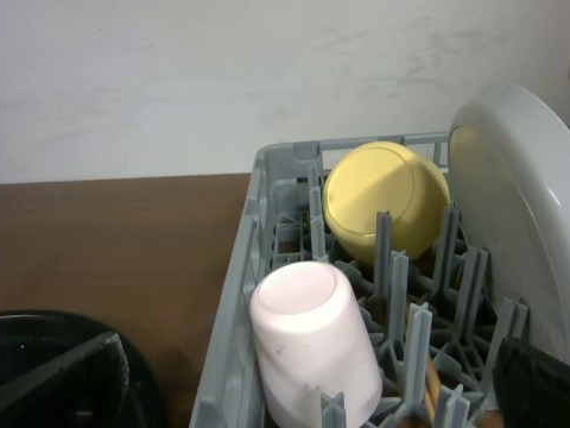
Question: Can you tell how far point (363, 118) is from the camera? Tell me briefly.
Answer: Depth: 58 centimeters.

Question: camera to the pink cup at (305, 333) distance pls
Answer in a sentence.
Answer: Its depth is about 19 centimeters.

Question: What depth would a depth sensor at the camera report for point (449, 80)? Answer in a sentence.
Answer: It's roughly 54 centimeters from the lens.

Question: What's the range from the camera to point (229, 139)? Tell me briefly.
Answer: Roughly 62 centimeters.

